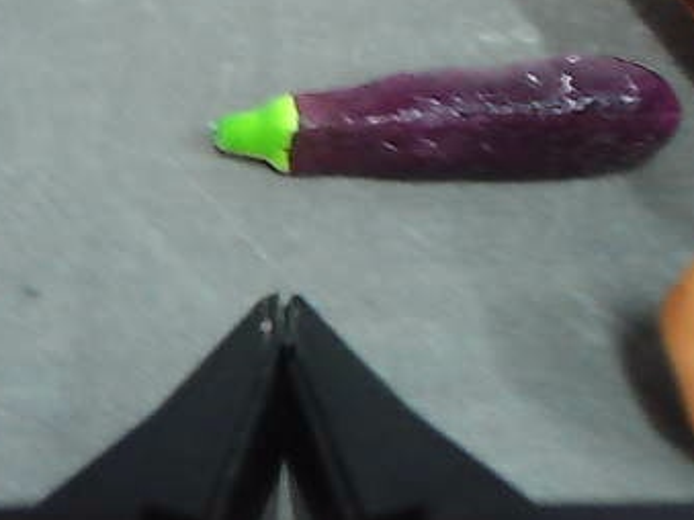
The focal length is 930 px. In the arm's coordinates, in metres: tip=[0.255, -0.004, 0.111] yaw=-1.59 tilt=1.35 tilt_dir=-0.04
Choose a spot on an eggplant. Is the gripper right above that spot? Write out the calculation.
Eggplant: pixel (484, 119)
Going straight down, the gripper lands: below the image
Error right in the image ≈ 0.079 m
Error up in the image ≈ 0.178 m
Image right, in the arm's axes = (cos(yaw), sin(yaw)) = (cos(-1.59), sin(-1.59)) = (-0.019, -1.000)
Image up, in the arm's axes = (-sin(yaw), cos(yaw)) = (1.000, -0.019)
Move = error right × image right + error up × image up = 0.079 × (-0.019, -1.000) + 0.178 × (1.000, -0.019) = (0.176, -0.082) m
Target = tip + move = (0.255, -0.004) + (0.176, -0.082) = (0.431, -0.086) m
Length of the move = √(0.176² + (-0.082)²) = 0.194 m
Lined up (within 0.02 m)? 0.194 ≥ 0.02, so no
